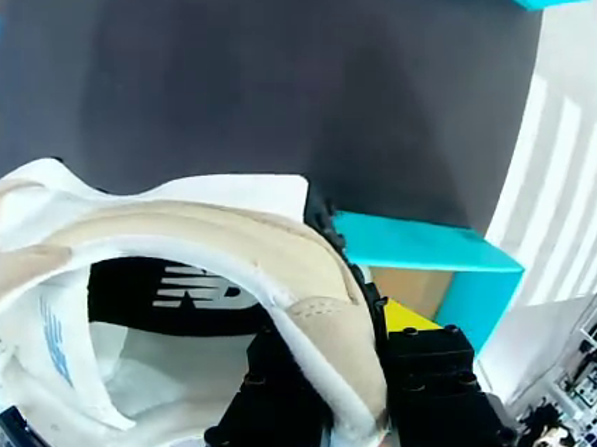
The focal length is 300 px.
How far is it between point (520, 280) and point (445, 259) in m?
0.14

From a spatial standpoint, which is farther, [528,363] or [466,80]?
[528,363]

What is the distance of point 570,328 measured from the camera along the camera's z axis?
2069 millimetres

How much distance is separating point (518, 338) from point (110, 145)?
282.0 cm

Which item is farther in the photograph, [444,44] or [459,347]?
[444,44]

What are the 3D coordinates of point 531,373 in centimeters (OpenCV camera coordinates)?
(246.8, 183.9, 227.1)

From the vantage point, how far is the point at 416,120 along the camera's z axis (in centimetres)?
35.9

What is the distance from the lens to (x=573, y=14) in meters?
0.85

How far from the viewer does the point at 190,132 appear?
0.35 metres

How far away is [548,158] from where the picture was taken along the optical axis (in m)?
1.24

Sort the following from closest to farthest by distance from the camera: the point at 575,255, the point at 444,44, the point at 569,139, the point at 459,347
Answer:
the point at 459,347
the point at 444,44
the point at 569,139
the point at 575,255

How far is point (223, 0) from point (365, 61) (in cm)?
20.1

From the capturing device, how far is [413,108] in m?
0.35

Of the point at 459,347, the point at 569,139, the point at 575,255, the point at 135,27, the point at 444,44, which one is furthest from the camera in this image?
the point at 575,255

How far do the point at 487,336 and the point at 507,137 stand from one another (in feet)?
1.06

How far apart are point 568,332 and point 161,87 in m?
3.80

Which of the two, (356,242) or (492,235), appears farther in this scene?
(492,235)

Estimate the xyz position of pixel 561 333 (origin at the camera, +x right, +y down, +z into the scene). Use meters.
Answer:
(2.644, 1.309, 2.056)

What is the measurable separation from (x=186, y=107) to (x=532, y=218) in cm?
187.8

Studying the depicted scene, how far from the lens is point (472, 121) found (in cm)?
36.2

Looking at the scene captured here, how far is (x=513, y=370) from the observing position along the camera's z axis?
2.12 metres

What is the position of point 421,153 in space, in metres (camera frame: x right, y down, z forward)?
(0.170, -0.096, 0.378)

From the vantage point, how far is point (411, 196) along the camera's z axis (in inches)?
15.81
